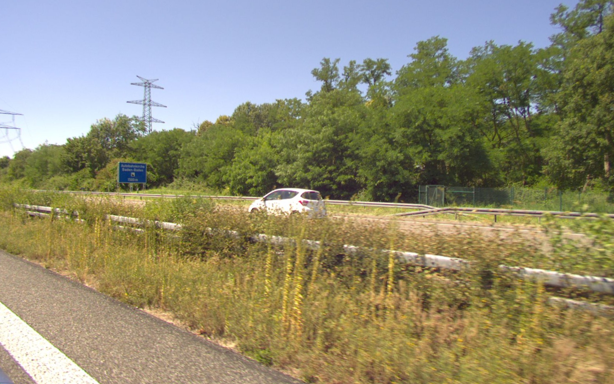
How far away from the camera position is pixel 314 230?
1407 cm

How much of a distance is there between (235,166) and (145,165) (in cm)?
2407

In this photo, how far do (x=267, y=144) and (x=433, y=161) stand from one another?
18.7 metres

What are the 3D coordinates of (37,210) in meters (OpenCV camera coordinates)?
(-7.79, 0.52, 10.88)

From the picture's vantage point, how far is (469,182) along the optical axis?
36095 mm

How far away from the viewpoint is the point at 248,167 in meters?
43.7

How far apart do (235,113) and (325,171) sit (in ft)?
152

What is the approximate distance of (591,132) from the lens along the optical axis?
82.1ft

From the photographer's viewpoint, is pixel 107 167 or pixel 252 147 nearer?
pixel 252 147

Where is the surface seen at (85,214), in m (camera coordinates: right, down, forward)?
(-4.93, 0.49, 8.42)

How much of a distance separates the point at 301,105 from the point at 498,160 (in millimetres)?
35433

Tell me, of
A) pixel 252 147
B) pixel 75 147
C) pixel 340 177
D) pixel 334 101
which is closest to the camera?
pixel 340 177

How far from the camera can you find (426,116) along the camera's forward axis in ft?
109

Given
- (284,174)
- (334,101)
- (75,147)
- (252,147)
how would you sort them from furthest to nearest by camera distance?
(75,147), (252,147), (334,101), (284,174)

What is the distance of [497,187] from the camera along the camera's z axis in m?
36.5

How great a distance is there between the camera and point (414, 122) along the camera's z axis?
3393 cm

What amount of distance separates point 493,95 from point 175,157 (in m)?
48.7

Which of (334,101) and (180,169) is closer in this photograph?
(334,101)

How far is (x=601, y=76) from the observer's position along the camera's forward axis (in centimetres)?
2593

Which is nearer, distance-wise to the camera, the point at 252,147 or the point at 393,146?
the point at 393,146

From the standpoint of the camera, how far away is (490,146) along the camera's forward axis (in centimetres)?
3509

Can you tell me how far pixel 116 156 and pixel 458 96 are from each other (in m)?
56.2

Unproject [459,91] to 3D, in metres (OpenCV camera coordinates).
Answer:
(13.80, -8.86, 35.15)
